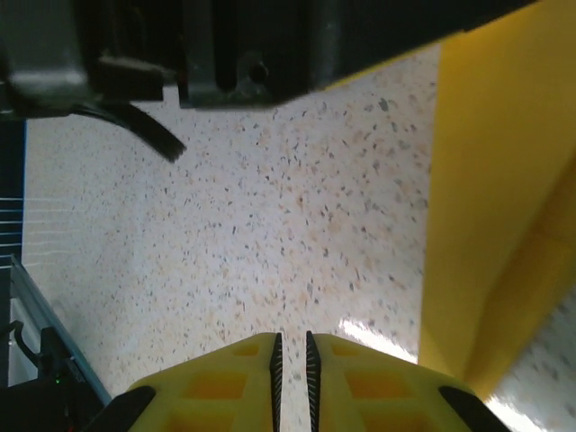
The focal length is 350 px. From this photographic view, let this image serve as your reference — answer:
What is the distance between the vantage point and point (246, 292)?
18.0cm

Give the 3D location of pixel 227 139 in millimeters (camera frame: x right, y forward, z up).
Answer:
(-33, 186, 42)

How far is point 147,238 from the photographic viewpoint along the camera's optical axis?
0.818ft

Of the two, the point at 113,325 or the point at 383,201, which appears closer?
the point at 383,201

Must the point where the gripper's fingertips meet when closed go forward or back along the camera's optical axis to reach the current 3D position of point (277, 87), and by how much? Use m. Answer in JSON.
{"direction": "back", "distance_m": 0.035}

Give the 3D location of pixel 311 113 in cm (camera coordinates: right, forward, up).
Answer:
(0.9, 14.8, 4.5)

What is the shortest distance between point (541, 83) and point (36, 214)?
53.5cm

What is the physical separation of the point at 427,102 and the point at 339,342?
8.3cm

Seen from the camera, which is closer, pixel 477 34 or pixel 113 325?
pixel 477 34

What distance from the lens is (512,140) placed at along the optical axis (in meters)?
0.10

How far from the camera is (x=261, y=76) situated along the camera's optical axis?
0.188 feet

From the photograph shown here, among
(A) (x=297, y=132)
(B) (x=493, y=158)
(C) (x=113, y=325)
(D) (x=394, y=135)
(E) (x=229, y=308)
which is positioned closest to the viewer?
(B) (x=493, y=158)

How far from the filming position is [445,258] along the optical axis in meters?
0.11

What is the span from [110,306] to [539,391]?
0.30m

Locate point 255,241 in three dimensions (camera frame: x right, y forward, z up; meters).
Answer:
(-0.017, 0.174, -0.011)

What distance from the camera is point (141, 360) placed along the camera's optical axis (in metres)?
0.26

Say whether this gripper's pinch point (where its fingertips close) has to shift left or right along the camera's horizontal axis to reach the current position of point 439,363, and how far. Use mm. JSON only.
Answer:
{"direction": "right", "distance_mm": 48}

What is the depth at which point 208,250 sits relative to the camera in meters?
0.20

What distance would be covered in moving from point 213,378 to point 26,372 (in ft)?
1.92

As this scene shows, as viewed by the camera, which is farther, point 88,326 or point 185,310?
point 88,326

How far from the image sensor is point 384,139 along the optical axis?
0.415 ft

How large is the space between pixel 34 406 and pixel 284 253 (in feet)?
1.02

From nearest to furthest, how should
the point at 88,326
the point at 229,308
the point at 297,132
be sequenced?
the point at 297,132, the point at 229,308, the point at 88,326

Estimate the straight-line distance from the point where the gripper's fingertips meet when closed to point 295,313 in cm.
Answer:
6.5

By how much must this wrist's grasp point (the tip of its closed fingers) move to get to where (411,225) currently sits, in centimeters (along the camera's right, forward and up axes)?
(4.1, 2.8, 3.3)

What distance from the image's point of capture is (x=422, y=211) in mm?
118

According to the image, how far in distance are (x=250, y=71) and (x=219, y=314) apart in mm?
161
